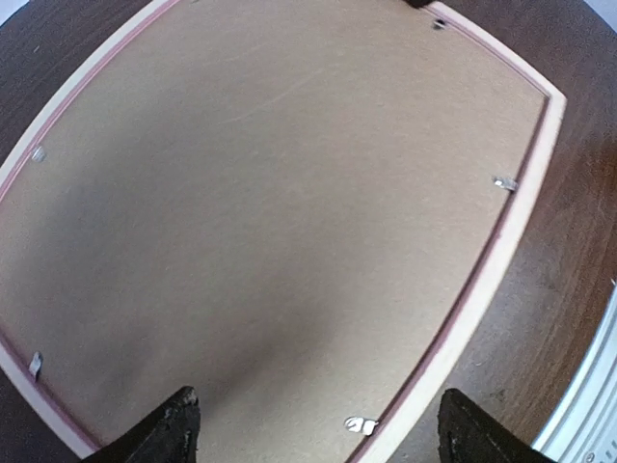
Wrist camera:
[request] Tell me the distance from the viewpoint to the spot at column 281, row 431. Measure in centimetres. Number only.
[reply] 16.2
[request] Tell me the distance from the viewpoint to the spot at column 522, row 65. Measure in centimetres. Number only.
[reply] 21.3
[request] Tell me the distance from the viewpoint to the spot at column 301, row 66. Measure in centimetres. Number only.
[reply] 20.0
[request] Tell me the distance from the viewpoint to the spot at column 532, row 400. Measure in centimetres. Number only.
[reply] 17.7
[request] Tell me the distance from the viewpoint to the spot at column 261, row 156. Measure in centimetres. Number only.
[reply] 18.7
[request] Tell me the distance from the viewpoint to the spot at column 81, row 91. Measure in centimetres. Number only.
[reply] 18.9
